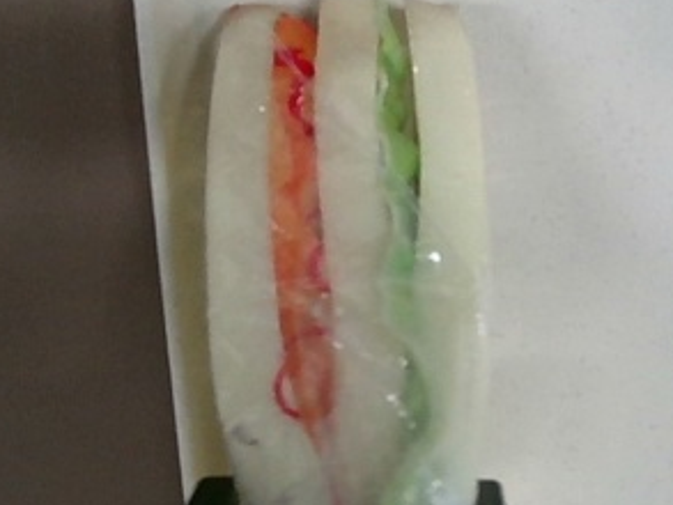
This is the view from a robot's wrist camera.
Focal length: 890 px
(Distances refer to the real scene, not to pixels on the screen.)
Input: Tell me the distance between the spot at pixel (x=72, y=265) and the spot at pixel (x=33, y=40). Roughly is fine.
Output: 0.05 meters
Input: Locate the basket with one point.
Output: The camera can't see the basket from here.
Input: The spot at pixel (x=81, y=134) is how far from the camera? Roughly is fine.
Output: 0.20 meters
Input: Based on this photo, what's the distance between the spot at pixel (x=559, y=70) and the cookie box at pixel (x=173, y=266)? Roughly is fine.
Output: There isn't a cookie box in this view.
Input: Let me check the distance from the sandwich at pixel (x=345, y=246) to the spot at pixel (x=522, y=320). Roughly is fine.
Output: 0.08 meters
